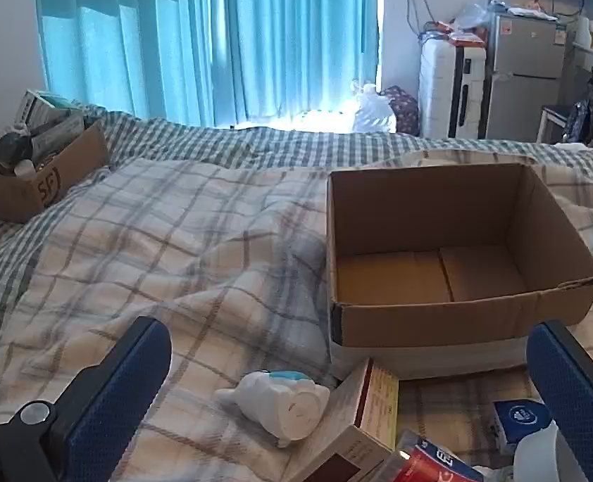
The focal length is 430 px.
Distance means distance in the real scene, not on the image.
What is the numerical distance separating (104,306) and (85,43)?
3.424ft

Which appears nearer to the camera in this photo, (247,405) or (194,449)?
(194,449)

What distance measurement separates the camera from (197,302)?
0.361 metres

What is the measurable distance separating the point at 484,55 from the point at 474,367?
1.898 metres

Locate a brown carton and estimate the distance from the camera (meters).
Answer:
(351, 442), 0.218 meters

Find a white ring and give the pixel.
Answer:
(548, 480)

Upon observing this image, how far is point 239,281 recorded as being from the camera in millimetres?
399

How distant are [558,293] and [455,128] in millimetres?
1924

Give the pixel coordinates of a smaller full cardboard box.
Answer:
(47, 173)

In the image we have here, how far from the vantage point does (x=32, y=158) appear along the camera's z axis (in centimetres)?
56.8

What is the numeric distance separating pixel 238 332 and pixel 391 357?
128mm

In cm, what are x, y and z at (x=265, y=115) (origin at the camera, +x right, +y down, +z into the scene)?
(-20.0, -76.2, 256.6)

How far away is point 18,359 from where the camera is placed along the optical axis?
330 millimetres

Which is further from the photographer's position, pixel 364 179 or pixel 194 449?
pixel 364 179

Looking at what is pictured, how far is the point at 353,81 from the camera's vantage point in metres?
2.386

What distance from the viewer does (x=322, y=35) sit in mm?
2289

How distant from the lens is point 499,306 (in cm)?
28.2

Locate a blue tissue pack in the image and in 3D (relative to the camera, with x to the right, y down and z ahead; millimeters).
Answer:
[516,424], at (161, 145, 278)

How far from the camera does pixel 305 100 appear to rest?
2.507m

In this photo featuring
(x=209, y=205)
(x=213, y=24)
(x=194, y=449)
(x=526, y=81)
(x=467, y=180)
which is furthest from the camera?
(x=213, y=24)

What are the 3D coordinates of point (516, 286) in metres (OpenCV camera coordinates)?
(0.234, 0.054, 0.423)
